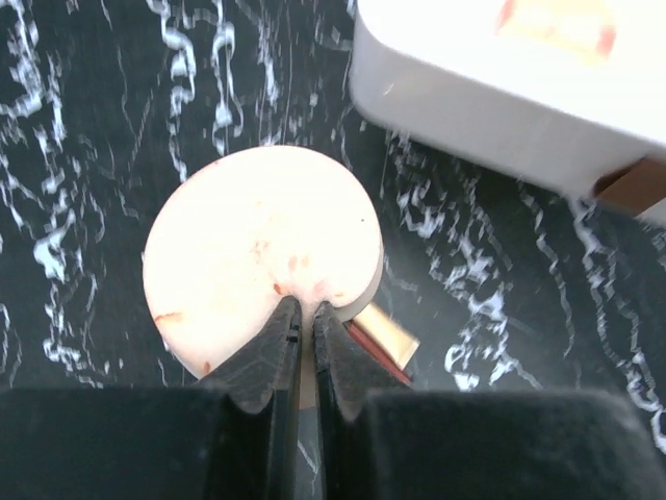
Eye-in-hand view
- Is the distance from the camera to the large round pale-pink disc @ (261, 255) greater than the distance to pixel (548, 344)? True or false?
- False.
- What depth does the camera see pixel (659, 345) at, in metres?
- 0.372 m.
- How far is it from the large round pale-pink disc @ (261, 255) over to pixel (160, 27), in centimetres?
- 35.3 cm.
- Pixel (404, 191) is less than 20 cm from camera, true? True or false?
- False.
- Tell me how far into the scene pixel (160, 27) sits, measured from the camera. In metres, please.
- 0.400 m.
